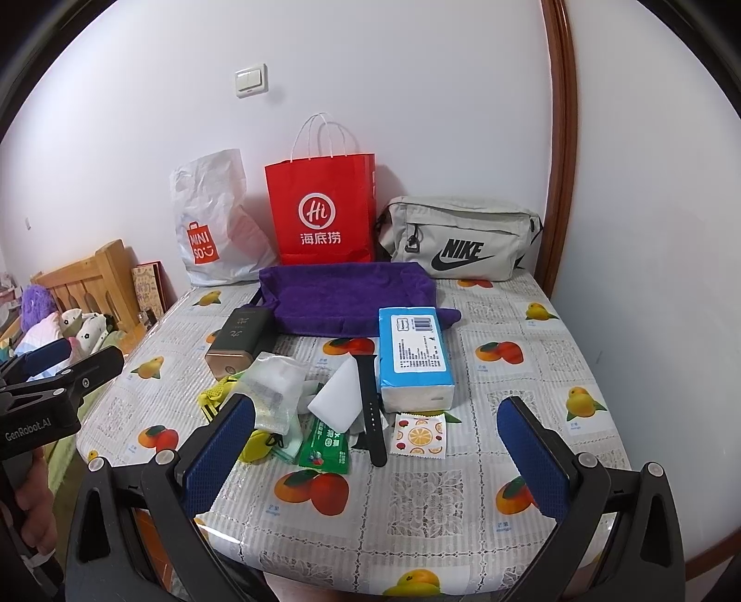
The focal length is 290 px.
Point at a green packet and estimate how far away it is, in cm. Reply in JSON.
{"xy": [325, 448], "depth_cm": 30.4}
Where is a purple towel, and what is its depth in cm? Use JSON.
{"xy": [333, 299], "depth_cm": 57.3}
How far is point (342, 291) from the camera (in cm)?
59.7
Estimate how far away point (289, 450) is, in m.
0.300
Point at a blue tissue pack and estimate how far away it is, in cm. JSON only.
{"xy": [415, 377], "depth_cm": 33.0}
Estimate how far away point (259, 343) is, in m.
0.399
